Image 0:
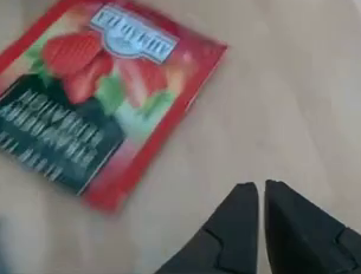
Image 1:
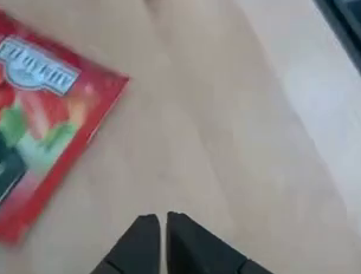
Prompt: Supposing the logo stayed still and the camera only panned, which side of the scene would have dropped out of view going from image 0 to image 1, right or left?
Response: left

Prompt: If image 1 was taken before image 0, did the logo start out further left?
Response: yes

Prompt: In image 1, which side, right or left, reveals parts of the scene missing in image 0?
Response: right

